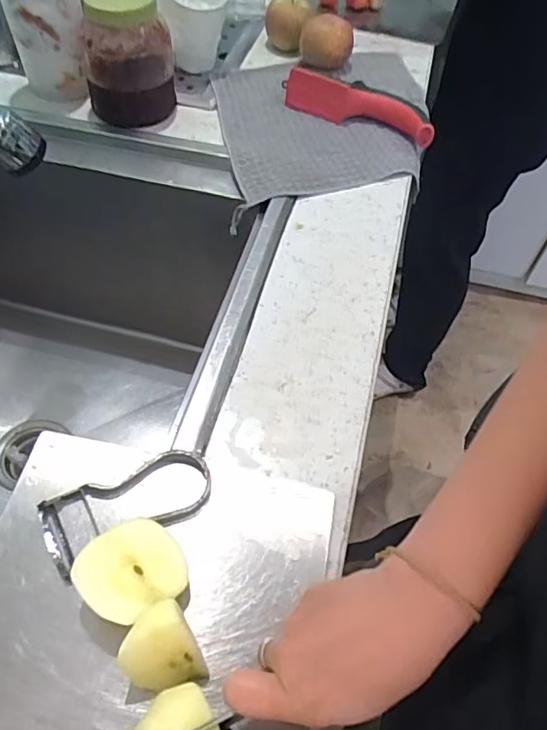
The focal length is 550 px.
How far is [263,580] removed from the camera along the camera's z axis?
0.371m

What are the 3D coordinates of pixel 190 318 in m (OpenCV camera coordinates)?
(-0.121, -0.068, 0.802)

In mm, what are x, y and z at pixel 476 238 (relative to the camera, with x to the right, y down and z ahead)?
(400, -249, 1117)

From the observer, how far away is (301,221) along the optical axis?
0.595 meters

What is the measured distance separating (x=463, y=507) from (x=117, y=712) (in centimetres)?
23.2

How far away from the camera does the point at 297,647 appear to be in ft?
0.941

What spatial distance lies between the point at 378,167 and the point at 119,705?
23.07 inches

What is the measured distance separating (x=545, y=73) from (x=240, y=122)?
0.492m

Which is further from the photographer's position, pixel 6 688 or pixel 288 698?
pixel 6 688

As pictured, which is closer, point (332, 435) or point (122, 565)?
point (122, 565)

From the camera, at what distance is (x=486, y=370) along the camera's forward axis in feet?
4.685

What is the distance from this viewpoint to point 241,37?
83.1 centimetres

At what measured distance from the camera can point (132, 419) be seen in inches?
30.05

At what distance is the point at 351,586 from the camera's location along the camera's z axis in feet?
0.985

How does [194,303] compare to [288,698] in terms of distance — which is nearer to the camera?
[288,698]

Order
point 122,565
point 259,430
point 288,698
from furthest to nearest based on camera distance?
1. point 259,430
2. point 122,565
3. point 288,698

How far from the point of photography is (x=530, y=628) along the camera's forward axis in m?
0.259

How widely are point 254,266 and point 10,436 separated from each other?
44.2 centimetres

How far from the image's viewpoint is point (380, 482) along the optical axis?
4.180 feet

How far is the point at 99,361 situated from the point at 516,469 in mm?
668

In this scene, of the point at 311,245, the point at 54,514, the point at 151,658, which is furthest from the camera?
the point at 311,245

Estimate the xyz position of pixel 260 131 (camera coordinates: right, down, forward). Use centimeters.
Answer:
(-1.6, -28.5, 68.2)

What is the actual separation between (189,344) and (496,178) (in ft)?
2.068
